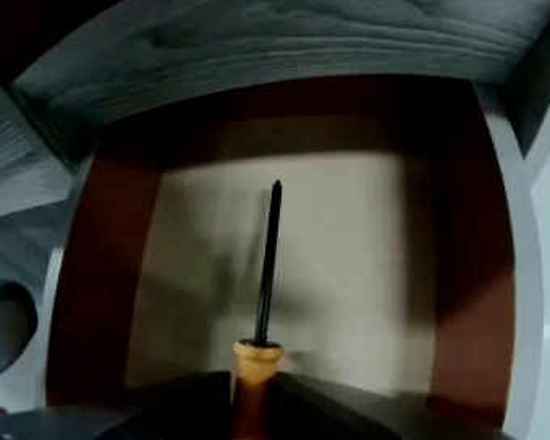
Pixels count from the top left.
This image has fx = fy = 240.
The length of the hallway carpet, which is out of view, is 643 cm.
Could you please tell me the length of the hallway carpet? The hallway carpet is 643 cm long.
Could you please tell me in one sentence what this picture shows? A screwdriver with a dark shaft and an orange-yellow handle is held point-forward over an open drawer with a pale bottom and reddish-brown sides.
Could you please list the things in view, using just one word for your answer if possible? Screwdriver, drawer
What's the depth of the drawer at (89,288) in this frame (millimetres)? Measured from the camera, the drawer at (89,288) is 103 mm away.
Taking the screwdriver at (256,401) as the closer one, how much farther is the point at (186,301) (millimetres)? Subtracting the depth of the screwdriver at (256,401) from that of the point at (186,301) gives 41 mm.
